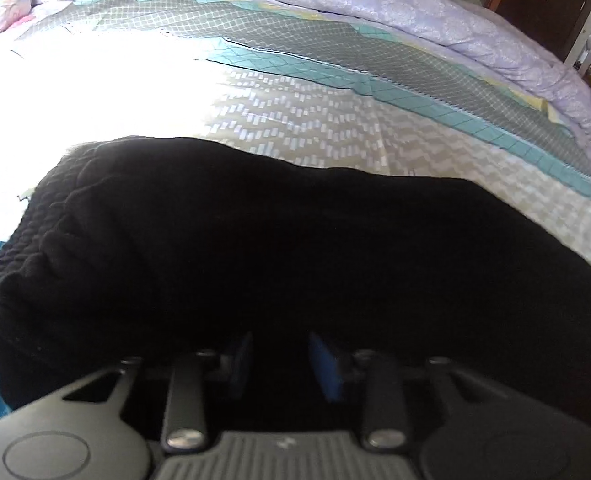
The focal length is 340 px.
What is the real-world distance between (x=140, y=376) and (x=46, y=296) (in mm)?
67

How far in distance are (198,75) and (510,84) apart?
2.870 ft

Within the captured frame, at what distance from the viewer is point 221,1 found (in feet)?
1.83

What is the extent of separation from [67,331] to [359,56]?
562 mm

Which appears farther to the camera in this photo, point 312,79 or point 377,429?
point 312,79

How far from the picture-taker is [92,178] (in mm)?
149

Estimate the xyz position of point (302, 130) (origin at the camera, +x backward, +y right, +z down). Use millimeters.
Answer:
(-317, 7, -106)

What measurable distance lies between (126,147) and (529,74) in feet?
3.81

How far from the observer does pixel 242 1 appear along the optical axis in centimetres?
60.8

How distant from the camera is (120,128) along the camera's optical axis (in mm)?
261

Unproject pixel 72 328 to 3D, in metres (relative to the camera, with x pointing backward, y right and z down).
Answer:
(-0.110, -0.088, 0.034)

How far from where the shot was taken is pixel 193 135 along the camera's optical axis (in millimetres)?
275

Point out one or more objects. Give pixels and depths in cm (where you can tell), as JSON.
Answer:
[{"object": "black pants", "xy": [278, 255]}, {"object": "bed", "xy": [324, 136], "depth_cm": 31.8}]

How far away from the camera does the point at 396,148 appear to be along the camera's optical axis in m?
0.34

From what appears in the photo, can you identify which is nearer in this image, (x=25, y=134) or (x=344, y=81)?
(x=25, y=134)

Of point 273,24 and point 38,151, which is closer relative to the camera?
point 38,151

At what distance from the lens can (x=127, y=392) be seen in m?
0.07

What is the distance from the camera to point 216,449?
0.177ft
